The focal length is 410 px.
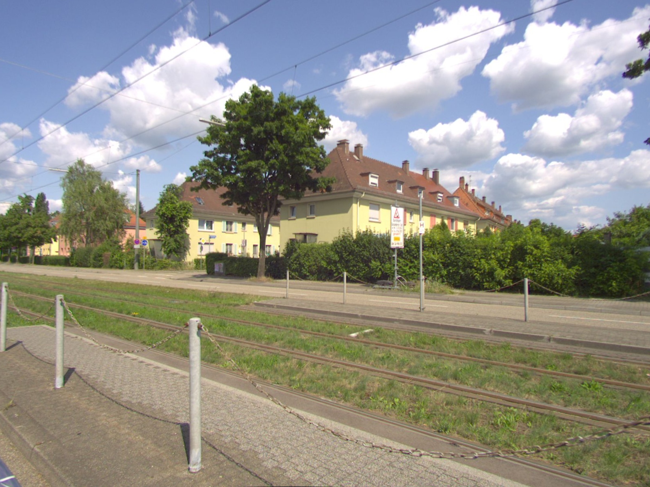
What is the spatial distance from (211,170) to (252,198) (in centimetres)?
325

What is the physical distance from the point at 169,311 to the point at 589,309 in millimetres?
13646

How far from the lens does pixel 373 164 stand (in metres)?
40.2

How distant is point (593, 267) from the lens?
57.2ft

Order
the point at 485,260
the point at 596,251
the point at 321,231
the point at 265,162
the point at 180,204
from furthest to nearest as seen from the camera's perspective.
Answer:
1. the point at 180,204
2. the point at 321,231
3. the point at 265,162
4. the point at 485,260
5. the point at 596,251

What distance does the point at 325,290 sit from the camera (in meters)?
21.0

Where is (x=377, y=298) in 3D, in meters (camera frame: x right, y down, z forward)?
(2.30, 2.41, 18.38)

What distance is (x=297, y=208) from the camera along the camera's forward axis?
34.8 metres

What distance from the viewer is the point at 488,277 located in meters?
19.6

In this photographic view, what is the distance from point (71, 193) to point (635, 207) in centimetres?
6937

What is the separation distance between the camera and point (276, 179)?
27.7m

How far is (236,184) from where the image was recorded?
79.8 feet

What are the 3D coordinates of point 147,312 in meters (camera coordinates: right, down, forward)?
(-4.94, 1.87, 10.94)

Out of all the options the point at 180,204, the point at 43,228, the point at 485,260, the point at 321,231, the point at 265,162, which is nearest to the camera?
the point at 485,260

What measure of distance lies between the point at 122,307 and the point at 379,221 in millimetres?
24732

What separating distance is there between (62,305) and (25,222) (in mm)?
71321

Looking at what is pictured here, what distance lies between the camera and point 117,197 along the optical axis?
192 ft

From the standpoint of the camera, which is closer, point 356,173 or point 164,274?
point 356,173

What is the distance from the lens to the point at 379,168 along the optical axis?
4055cm

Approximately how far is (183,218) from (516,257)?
33.6m

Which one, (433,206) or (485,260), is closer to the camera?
(485,260)

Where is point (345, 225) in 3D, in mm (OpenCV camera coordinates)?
(1547, -1348, 31453)
